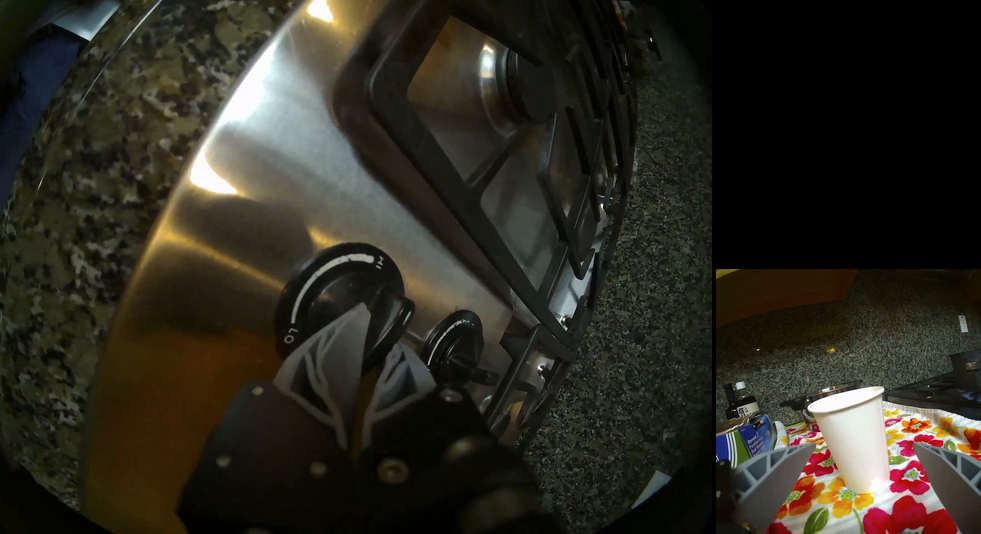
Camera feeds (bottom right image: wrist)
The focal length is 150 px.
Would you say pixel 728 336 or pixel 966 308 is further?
pixel 966 308

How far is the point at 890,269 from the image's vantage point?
2.076 feet

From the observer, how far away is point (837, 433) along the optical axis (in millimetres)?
137

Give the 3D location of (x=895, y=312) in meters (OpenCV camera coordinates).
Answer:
(0.223, -0.438, 0.678)

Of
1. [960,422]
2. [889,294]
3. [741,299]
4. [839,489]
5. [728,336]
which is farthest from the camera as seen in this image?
[889,294]

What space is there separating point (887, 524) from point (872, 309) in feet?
2.485

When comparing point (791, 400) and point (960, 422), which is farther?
point (791, 400)

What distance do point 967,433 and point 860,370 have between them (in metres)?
0.528

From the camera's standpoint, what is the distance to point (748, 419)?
12.30 inches

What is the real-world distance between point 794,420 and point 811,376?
0.632ft

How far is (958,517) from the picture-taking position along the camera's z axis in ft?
0.182

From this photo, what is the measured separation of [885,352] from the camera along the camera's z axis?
68.6 cm

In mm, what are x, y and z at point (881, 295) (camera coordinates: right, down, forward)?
(151, -503, 652)

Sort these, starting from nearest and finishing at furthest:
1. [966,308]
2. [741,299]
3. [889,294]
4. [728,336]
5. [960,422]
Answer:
[960,422] < [741,299] < [728,336] < [889,294] < [966,308]

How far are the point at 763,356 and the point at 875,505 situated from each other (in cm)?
62.0

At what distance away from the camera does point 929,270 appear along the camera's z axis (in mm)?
656

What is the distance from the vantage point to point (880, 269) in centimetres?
62.4

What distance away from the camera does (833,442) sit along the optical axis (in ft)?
0.476

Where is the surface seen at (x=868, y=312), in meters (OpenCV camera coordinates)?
(0.086, -0.404, 0.646)

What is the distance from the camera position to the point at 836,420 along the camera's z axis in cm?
13.2

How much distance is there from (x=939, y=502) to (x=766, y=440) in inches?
12.91

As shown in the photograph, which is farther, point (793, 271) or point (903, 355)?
point (903, 355)

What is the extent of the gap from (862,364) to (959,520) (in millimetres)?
650
